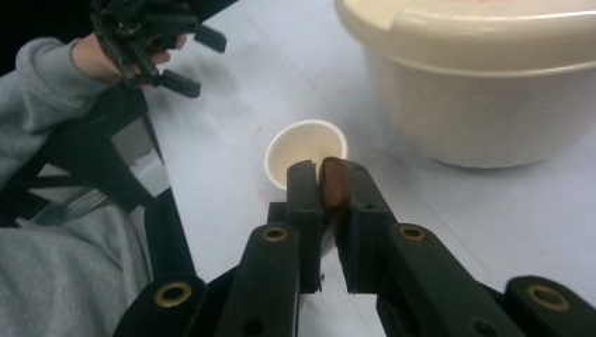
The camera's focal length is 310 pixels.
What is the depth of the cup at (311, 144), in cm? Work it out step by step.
Actual size: about 6.3 cm
Endpoints: (265, 169), (340, 129)
Size in the image = sqrt((340 - 265)^2 + (169 - 129)^2) = 85 px
Distance = focal length * actual size / size in the image = 310 * 6.3 / 85 = 23.0 cm
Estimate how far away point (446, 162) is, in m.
0.24
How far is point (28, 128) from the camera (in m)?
0.40
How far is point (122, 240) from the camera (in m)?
0.40
